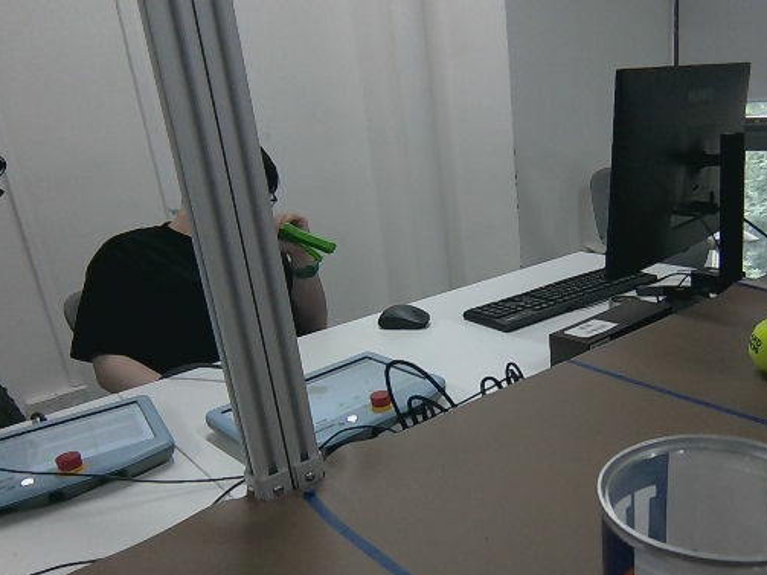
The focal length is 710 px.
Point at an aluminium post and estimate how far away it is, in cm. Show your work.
Position in the image: (224, 246)
Edge pixels: (195, 251), (277, 233)
Apparent span = sqrt((277 - 195)^2 + (251 - 233)^2) = 84 px
Actual span: about 6.6 cm
Depth = focal length * actual span / apparent span = 710 * 6.6 / 84 = 55.8 cm
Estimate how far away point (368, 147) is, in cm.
279.5
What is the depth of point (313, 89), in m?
2.592
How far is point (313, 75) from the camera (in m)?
2.579
